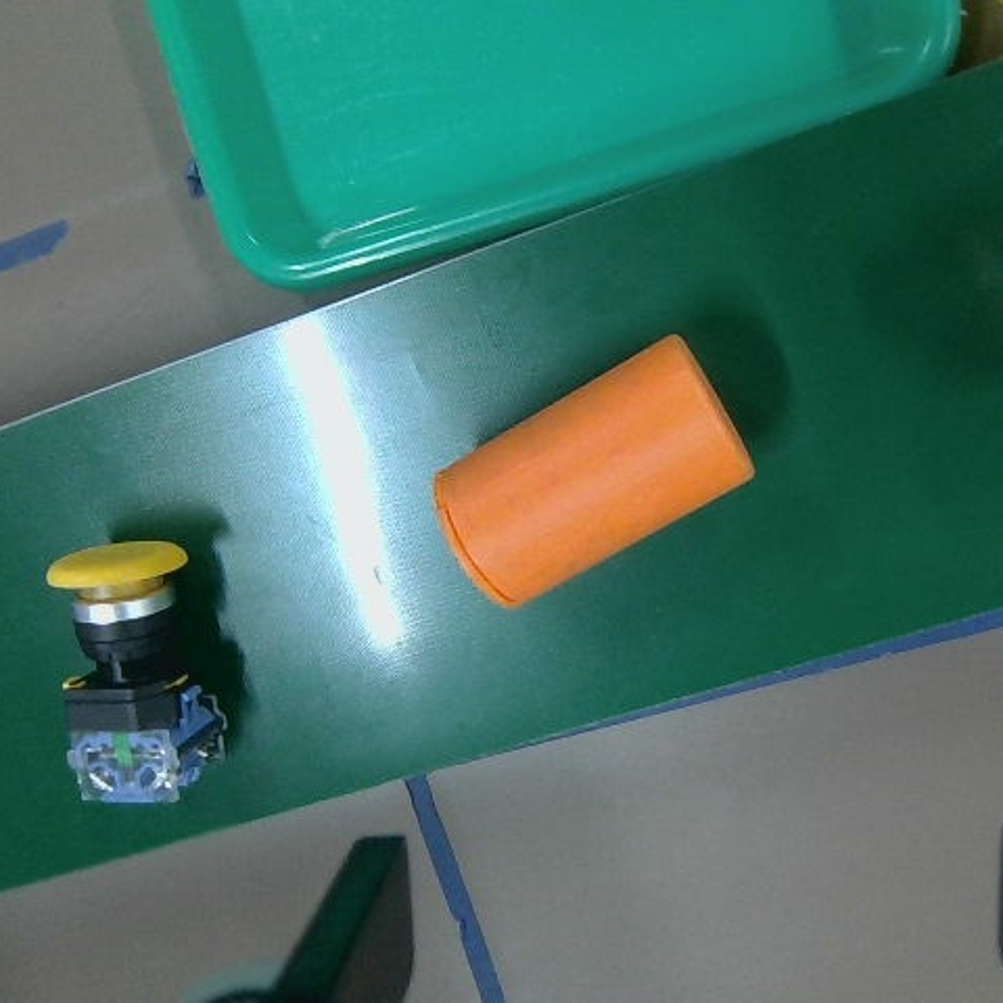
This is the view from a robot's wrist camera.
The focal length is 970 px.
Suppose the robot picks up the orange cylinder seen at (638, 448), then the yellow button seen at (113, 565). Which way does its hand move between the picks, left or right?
left
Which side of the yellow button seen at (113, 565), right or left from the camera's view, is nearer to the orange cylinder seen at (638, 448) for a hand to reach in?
right
